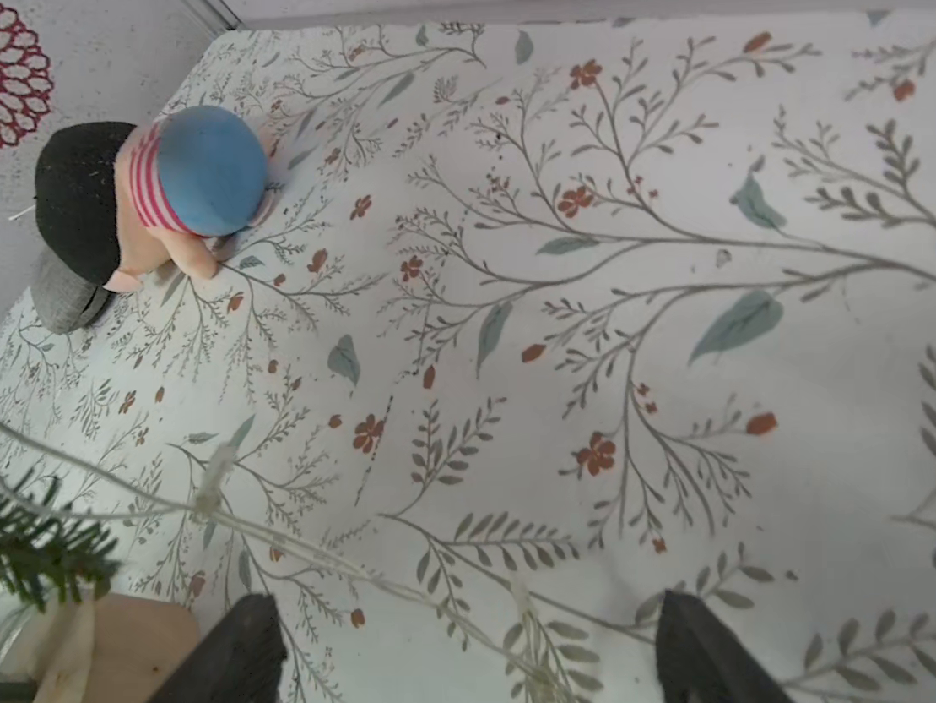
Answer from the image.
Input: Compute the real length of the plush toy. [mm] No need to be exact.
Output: 163 millimeters
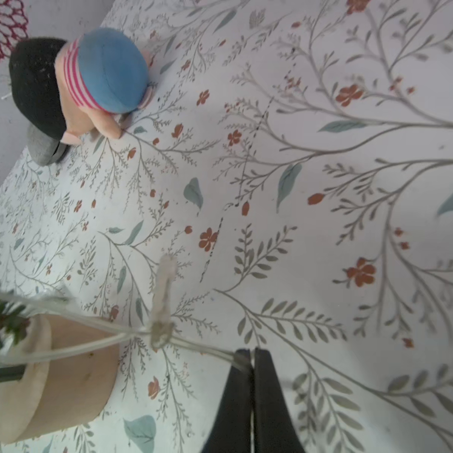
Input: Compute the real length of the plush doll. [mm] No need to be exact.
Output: 163 millimeters
